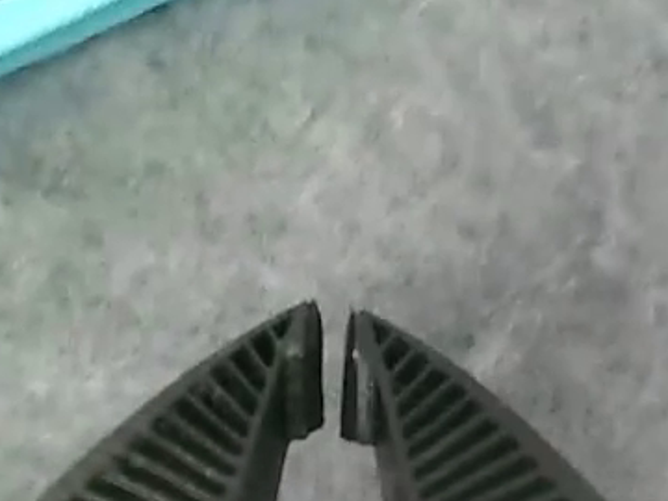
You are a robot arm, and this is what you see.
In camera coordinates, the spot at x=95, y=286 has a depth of 7.8 in.
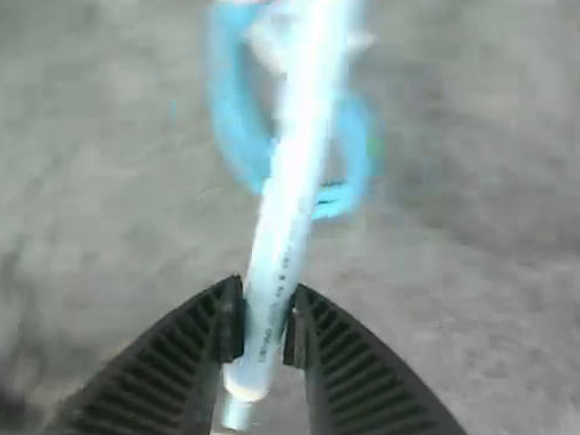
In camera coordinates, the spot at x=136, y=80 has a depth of 7.3 in.
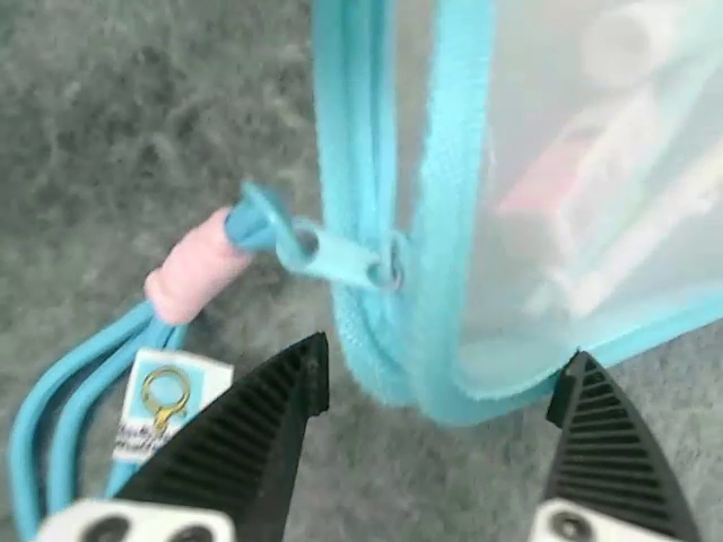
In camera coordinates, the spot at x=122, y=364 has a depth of 5.8 in.
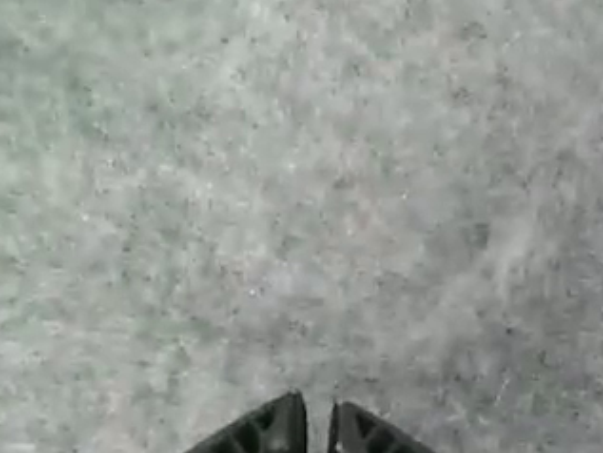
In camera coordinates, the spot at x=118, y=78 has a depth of 6.1 in.
